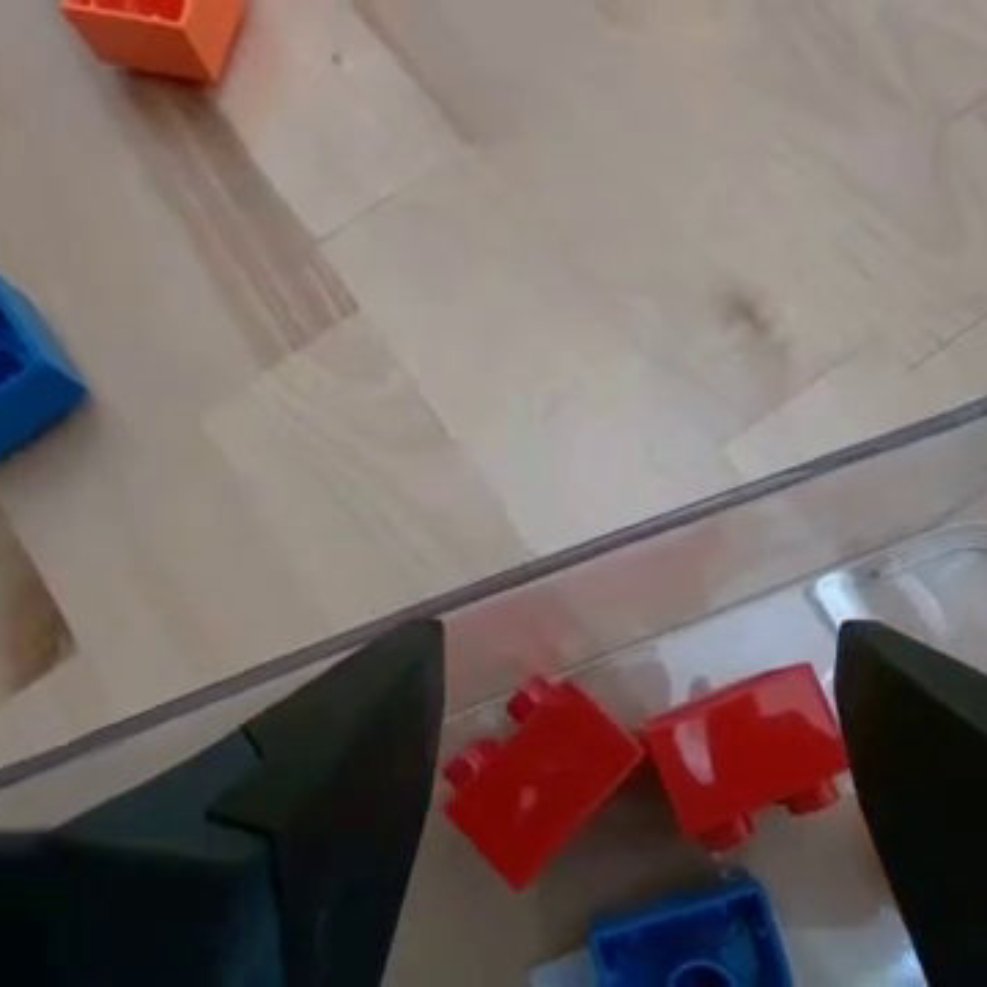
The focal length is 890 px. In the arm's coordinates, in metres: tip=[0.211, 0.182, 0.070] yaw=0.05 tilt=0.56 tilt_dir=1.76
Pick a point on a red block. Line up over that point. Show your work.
Red block: at (535, 780)
Where the gripper would land: (640, 661)
Offset right in the image ≈ -0.019 m
Offset up in the image ≈ -0.021 m
Image right, in the arm's axes = (cos(yaw), sin(yaw)) = (cos(0.05), sin(0.05)) = (0.999, 0.050)
Image up, in the arm's axes = (-sin(yaw), cos(yaw)) = (-0.050, 0.999)
Move = offset right * image right + offset up * image up = -0.019 * (0.999, 0.050) + (-0.021) * (-0.050, 0.999) = (-0.018, -0.022) m
Target = tip + move = (0.211, 0.182) + (-0.018, -0.022) = (0.193, 0.160) m
Length of the move = sqrt((-0.018)^2 + (-0.022)^2) = 0.028 m
Already lined up (within 0.02 m)? 0.028 >= 0.02, so no
